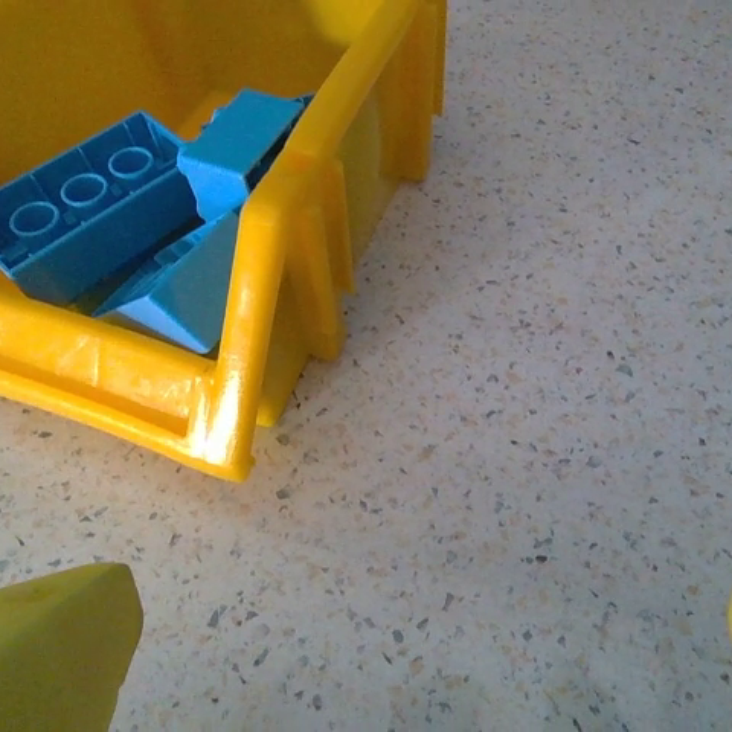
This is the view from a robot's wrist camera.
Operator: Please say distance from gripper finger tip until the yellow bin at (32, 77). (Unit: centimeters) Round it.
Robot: Around 20 cm, I'd say.
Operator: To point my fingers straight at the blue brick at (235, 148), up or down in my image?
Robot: Should be up.
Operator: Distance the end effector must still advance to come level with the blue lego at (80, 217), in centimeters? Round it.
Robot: The blue lego at (80, 217): 11 cm.
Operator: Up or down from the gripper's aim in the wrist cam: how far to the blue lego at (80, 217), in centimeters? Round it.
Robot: Move 4 cm up.
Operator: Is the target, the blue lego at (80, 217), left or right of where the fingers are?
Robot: Pretty sure it's left.
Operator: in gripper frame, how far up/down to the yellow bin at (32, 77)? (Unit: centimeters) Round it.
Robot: It's 7 cm up in the gripper's frame.
